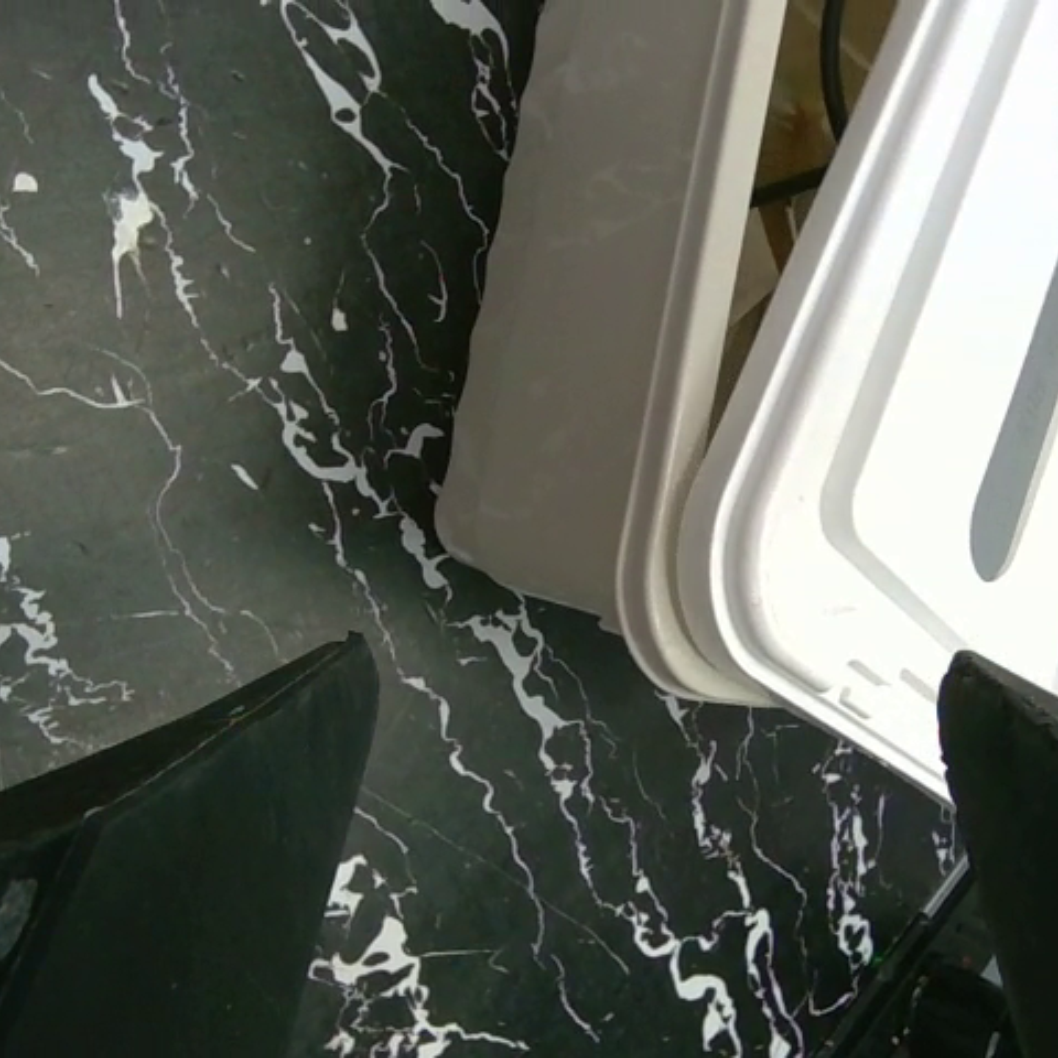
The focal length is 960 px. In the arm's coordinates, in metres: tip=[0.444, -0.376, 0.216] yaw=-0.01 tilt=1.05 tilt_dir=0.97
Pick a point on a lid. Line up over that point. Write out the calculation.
Lid: at (904, 512)
Where the gripper would land: (211, 565)
Offset right in the picture ≈ 0.115 m
Offset up in the picture ≈ 0.018 m
Picture right, in the arm's axes = (cos(yaw), sin(yaw)) = (cos(-0.01), sin(-0.01)) = (1.000, -0.010)
Picture up, in the arm's axes = (-sin(yaw), cos(yaw)) = (0.010, 1.000)
Move = offset right × picture right + offset up × picture up = 0.115 × (1.000, -0.010) + 0.018 × (0.010, 1.000) = (0.115, 0.017) m
New position = tip + move = (0.444, -0.376) + (0.115, 0.017) = (0.559, -0.359) m
Length of the move = √(0.115² + 0.017²) = 0.116 m
Lined up to begin with (within 0.02 m)? 0.116 ≥ 0.02, so no
